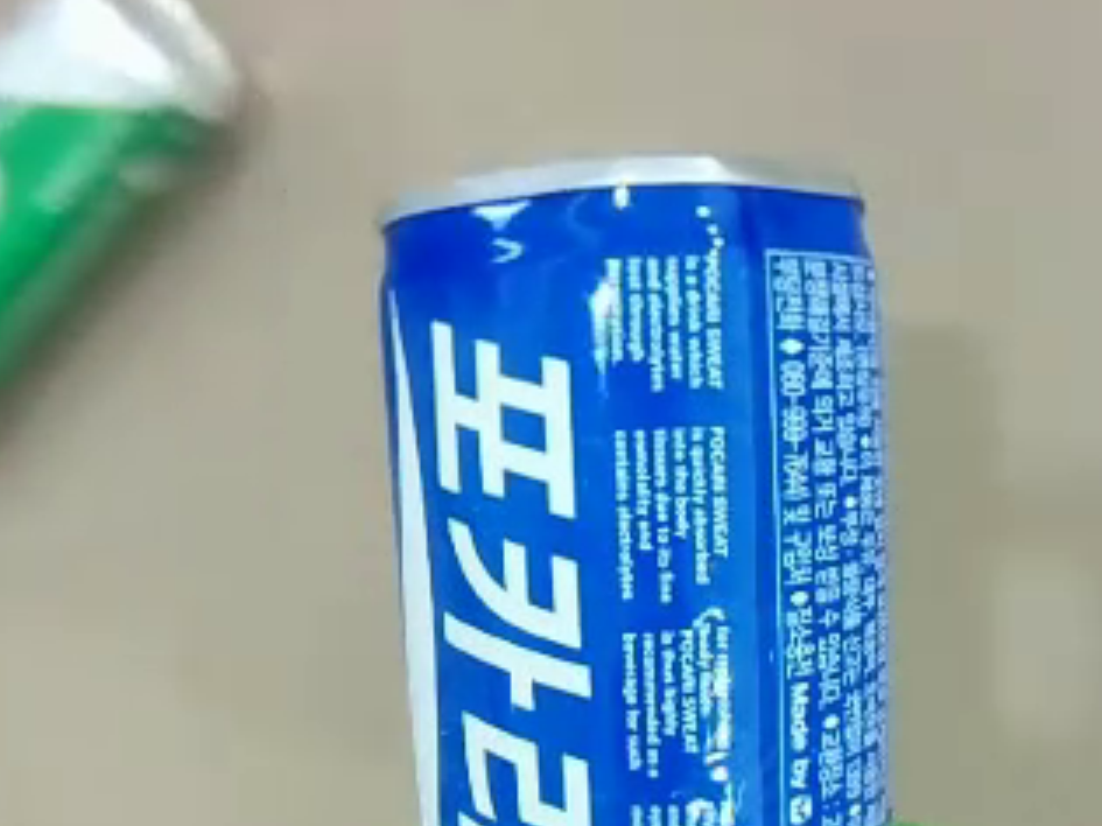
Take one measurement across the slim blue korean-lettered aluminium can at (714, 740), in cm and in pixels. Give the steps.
Real size: about 4.2 cm
Edges: (418, 754), (886, 733)
Apparent size = sqrt((886 - 418)^2 + (754 - 733)^2) = 468 px
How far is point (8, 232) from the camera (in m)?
0.247
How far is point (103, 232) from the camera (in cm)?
26.3
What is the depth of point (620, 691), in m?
0.101
